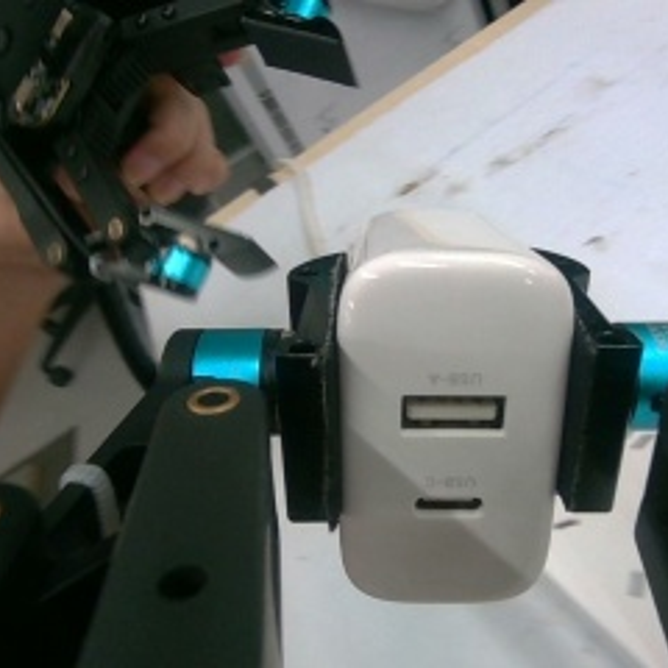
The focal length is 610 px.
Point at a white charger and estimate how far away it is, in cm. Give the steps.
Position in the image: (455, 301)
Opposite edges: (343, 406), (563, 406)
Apparent size = 563 - 343 = 220 px
True size ≈ 3.3 cm
Distance from the camera = focal length × true size / apparent size = 610 × 3.3 / 220 = 9.2 cm
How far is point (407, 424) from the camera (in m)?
0.091
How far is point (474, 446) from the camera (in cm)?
9.1
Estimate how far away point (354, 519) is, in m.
0.095
